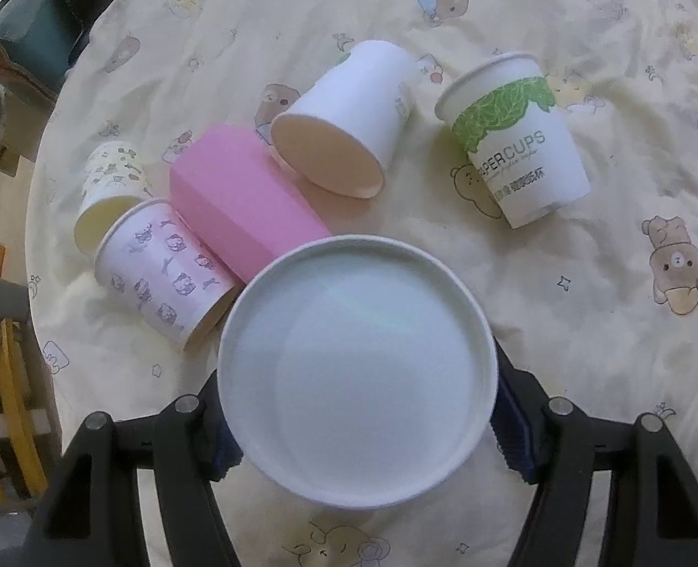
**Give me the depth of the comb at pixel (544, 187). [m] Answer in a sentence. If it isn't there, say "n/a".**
n/a

**Let me know the depth of point (99, 214). [m] Answer in a sentence.**
Point (99, 214) has a depth from the camera of 0.173 metres.

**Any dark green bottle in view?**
No.

**What is the true 3D distance from point (132, 472) to point (163, 386) (m)? Answer in a sentence.**
Going straight from point (132, 472) to point (163, 386) covers 0.161 metres.

**Report the depth value at the bed at pixel (619, 338). [m] Answer in a sentence. If it isn't there, say "n/a".**
The bed at pixel (619, 338) appears at a camera distance of 0.157 metres.

